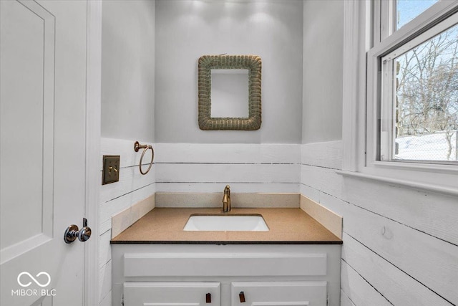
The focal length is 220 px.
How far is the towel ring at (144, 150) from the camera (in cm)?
121.0
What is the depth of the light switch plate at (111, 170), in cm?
95.7
